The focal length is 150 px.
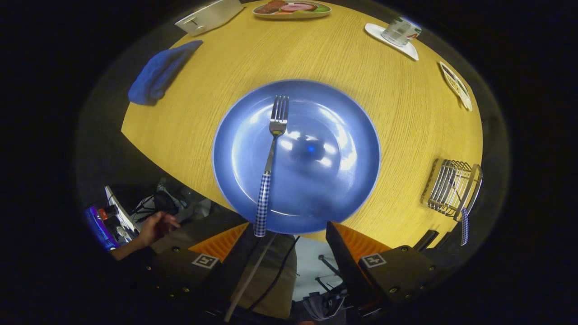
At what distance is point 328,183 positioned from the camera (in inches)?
7.60

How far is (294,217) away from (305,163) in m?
0.087

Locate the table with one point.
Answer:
[216, 90]

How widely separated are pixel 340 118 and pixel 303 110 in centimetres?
4.9

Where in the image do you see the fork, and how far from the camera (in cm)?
(270, 162), 17.9 cm

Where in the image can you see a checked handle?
[464,226]

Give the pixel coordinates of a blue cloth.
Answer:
[158,74]

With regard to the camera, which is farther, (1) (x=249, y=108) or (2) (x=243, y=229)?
(1) (x=249, y=108)

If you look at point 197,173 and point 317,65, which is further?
point 197,173

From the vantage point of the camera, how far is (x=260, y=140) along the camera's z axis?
18.7cm

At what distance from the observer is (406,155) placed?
0.604 feet

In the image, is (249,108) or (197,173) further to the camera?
(197,173)

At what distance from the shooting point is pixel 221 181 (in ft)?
0.568

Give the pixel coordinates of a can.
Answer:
(401, 31)

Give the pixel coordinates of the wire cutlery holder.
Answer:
[451,187]

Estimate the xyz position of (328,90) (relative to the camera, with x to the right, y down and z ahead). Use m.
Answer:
(0.042, -0.108, 0.152)

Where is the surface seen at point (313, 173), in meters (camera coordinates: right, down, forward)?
(0.027, 0.007, 0.193)

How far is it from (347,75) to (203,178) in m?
0.294

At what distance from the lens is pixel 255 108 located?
173 mm

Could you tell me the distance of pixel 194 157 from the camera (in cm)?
20.4

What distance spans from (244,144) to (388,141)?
206 mm

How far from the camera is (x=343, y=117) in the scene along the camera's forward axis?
0.565 ft

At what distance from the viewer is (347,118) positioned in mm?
171
